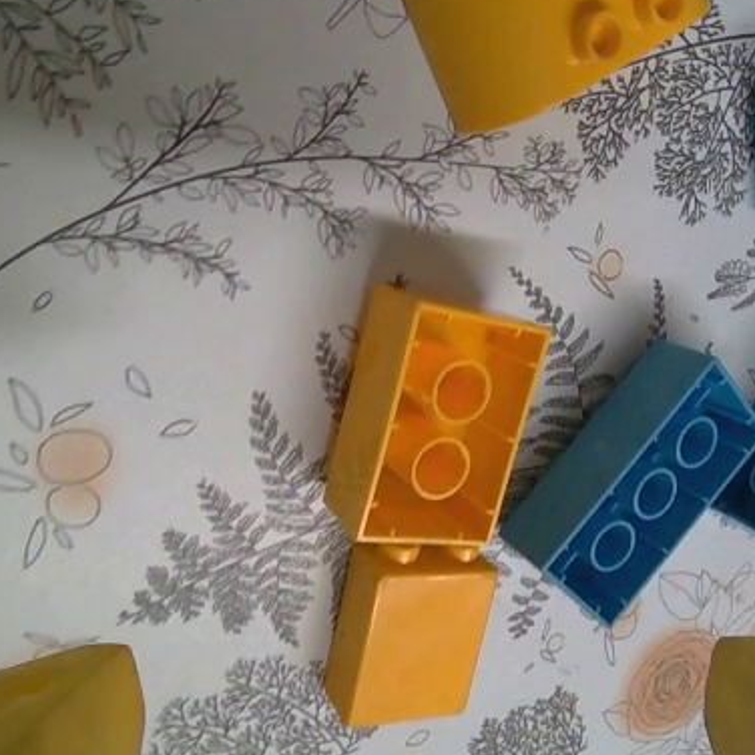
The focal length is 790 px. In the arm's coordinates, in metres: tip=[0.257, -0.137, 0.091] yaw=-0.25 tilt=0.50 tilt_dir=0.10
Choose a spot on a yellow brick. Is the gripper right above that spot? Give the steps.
Yellow brick: at (416, 603)
Where the gripper would land: (247, 461)
Offset right in the image ~ 0.030 m
Offset up in the image ~ -0.035 m
Image right, in the arm's axes = (cos(yaw), sin(yaw)) = (cos(-0.25), sin(-0.25)) = (0.969, -0.247)
Image up, in the arm's axes = (-sin(yaw), cos(yaw)) = (0.247, 0.969)
Move = offset right * image right + offset up * image up = 0.030 * (0.969, -0.247) + (-0.035) * (0.247, 0.969) = (0.020, -0.041) m
Target = tip + move = (0.257, -0.137) + (0.020, -0.041) = (0.277, -0.178) m
Distance to move = sqrt(0.020**2 + (-0.041)**2) = 0.046 m
Lined up (within 0.02 m)? 0.046 >= 0.02, so no
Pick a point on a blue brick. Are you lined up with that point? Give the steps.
Blue brick: at (657, 452)
Where the gripper would land: (247, 461)
Offset right in the image ~ 0.097 m
Offset up in the image ~ -0.011 m
Image right, in the arm's axes = (cos(yaw), sin(yaw)) = (cos(-0.25), sin(-0.25)) = (0.969, -0.247)
Image up, in the arm's axes = (-sin(yaw), cos(yaw)) = (0.247, 0.969)
Move = offset right * image right + offset up * image up = 0.097 * (0.969, -0.247) + (-0.011) * (0.247, 0.969) = (0.091, -0.035) m
Target = tip + move = (0.257, -0.137) + (0.091, -0.035) = (0.348, -0.172) m
Distance to move = sqrt(0.091**2 + (-0.035)**2) = 0.097 m
Lined up (within 0.02 m)? 0.097 >= 0.02, so no
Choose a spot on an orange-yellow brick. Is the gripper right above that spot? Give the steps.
Orange-yellow brick: at (533, 15)
Where the gripper would land: (247, 461)
Offset right in the image ~ 0.053 m
Offset up in the image ~ 0.084 m
Image right, in the arm's axes = (cos(yaw), sin(yaw)) = (cos(-0.25), sin(-0.25)) = (0.969, -0.247)
Image up, in the arm's axes = (-sin(yaw), cos(yaw)) = (0.247, 0.969)
Move = offset right * image right + offset up * image up = 0.053 * (0.969, -0.247) + 0.084 * (0.247, 0.969) = (0.072, 0.068) m
Target = tip + move = (0.257, -0.137) + (0.072, 0.068) = (0.329, -0.069) m
Distance to move = sqrt(0.072**2 + 0.068**2) = 0.099 m
Lined up (within 0.02 m)? 0.099 >= 0.02, so no
